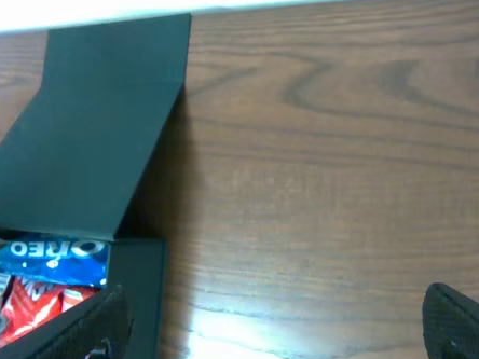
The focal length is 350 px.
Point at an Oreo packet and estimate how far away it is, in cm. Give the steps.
Pixel: (42, 257)
Edges: (21, 276), (26, 233)
Size in pixels = √((26 − 21)² + (276 − 233)²) = 43 px
Actual size ≈ 3.9 cm
Depth = focal length × actual size / size in pixels = 350 × 3.9 / 43 = 31.7 cm
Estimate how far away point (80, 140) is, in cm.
35.7
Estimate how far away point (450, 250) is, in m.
0.283
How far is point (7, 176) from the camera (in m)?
0.354
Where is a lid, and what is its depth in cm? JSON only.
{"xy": [52, 185], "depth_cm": 33.0}
